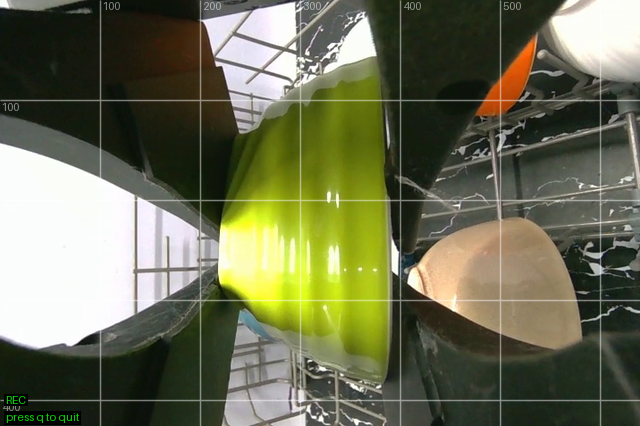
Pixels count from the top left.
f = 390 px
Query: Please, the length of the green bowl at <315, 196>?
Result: 7.7 cm, roughly.
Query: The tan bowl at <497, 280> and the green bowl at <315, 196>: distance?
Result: ~14.0 cm
